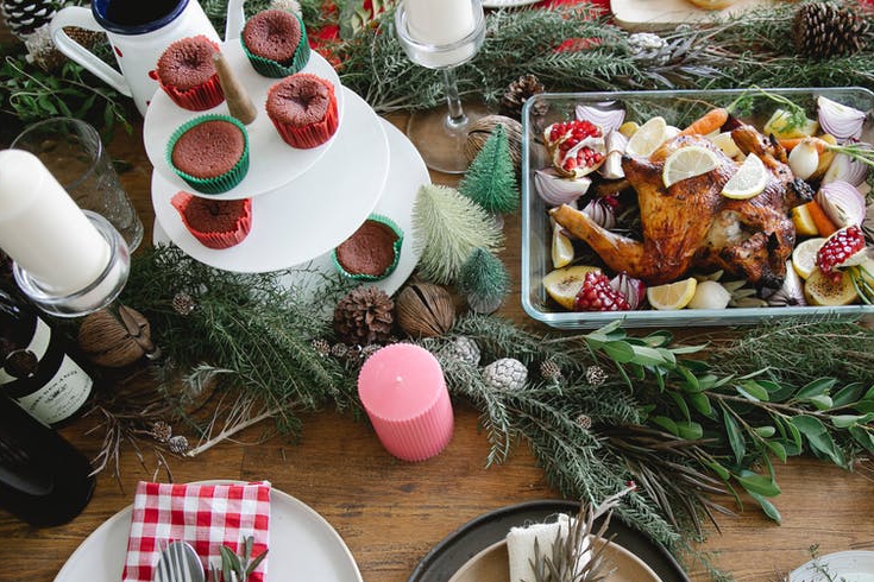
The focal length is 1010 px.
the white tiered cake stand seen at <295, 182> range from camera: 85.4 cm
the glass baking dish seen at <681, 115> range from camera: 98.6 cm
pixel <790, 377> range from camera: 89.2 cm
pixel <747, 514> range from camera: 86.2 cm
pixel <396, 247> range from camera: 91.0 cm
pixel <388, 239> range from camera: 91.6 cm
